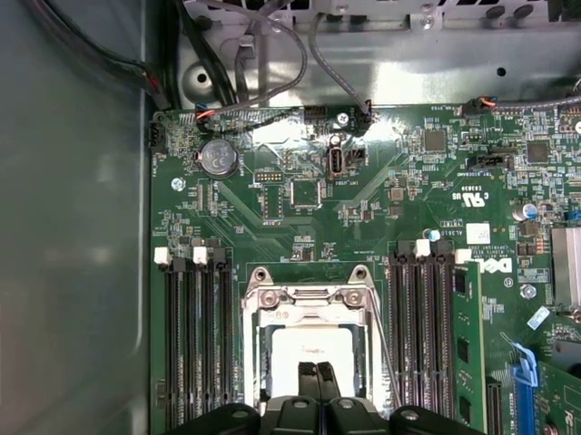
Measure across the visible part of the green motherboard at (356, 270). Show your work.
True span ≈ 22.3 cm
Endpoints: (152, 270), (553, 270)
Span in the image = 553 - 152 = 401 px
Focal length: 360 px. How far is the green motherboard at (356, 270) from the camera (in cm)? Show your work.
Depth = focal length × true span / span in the image = 360 × 22.3 / 401 = 20.0 cm
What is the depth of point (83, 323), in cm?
14.5
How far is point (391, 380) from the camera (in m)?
0.195
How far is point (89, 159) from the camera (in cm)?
15.1
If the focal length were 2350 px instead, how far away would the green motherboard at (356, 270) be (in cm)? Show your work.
Depth = focal length × true span / span in the image = 2350 × 22.3 / 401 = 130.7 cm
